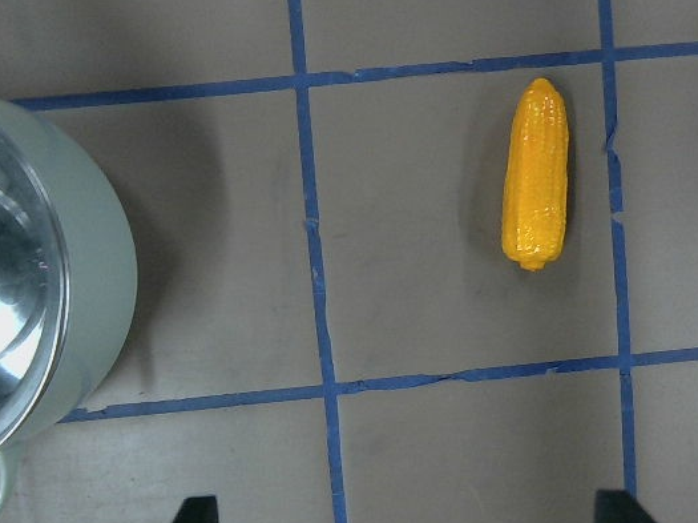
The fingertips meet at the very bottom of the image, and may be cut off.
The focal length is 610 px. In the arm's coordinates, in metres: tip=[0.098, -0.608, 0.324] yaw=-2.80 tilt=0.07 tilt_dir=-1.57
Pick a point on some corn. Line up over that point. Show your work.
Corn: pixel (535, 181)
Where the gripper would land: (363, 349)
Error right in the picture ≈ 0.121 m
Error up in the picture ≈ 0.123 m
Picture right, in the arm's axes = (cos(yaw), sin(yaw)) = (cos(-2.80), sin(-2.80)) = (-0.942, -0.335)
Picture up, in the arm's axes = (-sin(yaw), cos(yaw)) = (0.335, -0.942)
Move = error right × picture right + error up × picture up = 0.121 × (-0.942, -0.335) + 0.123 × (0.335, -0.942) = (-0.073, -0.156) m
New position = tip + move = (0.098, -0.608) + (-0.073, -0.156) = (0.025, -0.764) m
Distance to move = √((-0.073)² + (-0.156)²) = 0.172 m
Lined up to begin with (within 0.02 m)? 0.172 ≥ 0.02, so no
